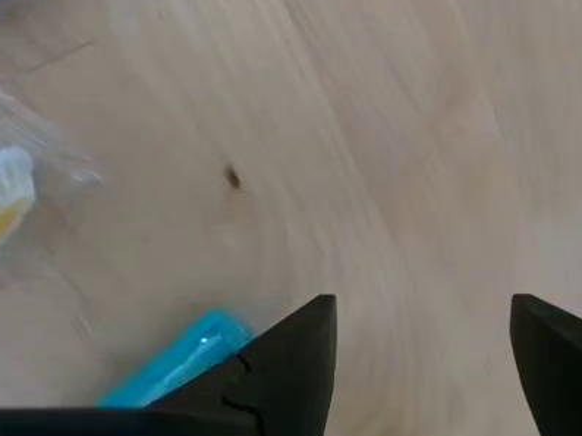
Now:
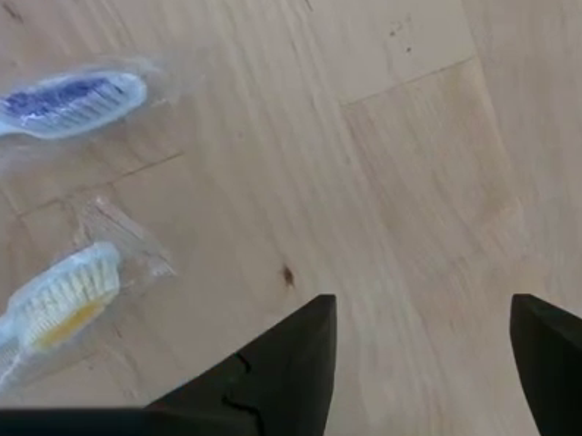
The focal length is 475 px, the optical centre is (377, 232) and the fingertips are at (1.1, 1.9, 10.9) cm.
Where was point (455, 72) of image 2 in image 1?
out of view
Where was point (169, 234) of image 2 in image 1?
[89, 135]
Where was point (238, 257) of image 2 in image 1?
[173, 160]
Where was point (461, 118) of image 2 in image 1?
out of view
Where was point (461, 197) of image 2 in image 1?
[421, 87]
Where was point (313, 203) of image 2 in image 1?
[253, 95]
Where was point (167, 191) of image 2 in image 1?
[80, 85]
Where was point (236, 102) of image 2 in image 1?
out of view
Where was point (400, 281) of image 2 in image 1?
[363, 189]
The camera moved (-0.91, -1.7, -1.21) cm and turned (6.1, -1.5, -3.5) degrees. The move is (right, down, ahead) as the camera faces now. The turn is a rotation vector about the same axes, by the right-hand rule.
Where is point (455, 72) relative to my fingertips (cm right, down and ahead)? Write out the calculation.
Same point in image 1: out of view, so can't triangulate
Depth ~ 15.0 cm
Right of the camera = (x - centre x) * depth / focal length = (455 - 377) * 15.0 / 475 = 2.5 cm
Down from the camera = (y - centre y) * depth / focal length = (72 - 232) * 15.0 / 475 = -5.1 cm
Offset = (right, down, depth) - fingertips = (2.5, -5.1, 15.0) - (1.1, 1.9, 10.9) = (1.4, -7.0, 4.1) cm
If I closed now, would that point be between the fingertips? no
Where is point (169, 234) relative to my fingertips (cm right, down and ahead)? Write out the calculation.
Same point in image 1: (89, 135)
Lens distortion: small
With the camera's turn undone = (89, 135) rotated by (-6.1, 1.5, 3.5) degrees = (115, 171)
Shift in y = 171 - 234 = -63 px
Pixels from centre = 171 - 232 = -61 px
Depth = (focal length * move down - pixels from centre * move ahead) / shift = (475 * (-1.7) - (-61) * (-1.21)) / (-63) = (-807.5 - 73.81) / (-63) = -881.31 / (-63) = 14.0 cm
Right of the camera = (x - centre x) * depth / focal length = (169 - 377) * 14.0 / 475 = -6.1 cm
Down from the camera = (y - centre y) * depth / focal length = (234 - 232) * 14.0 / 475 = 0.1 cm
Offset = (right, down, depth) - fingertips = (-6.1, 0.1, 14.0) - (1.1, 1.9, 10.9) = (-7.2, -1.8, 3.1) cm
If I closed now, would that point be between the fingertips? no
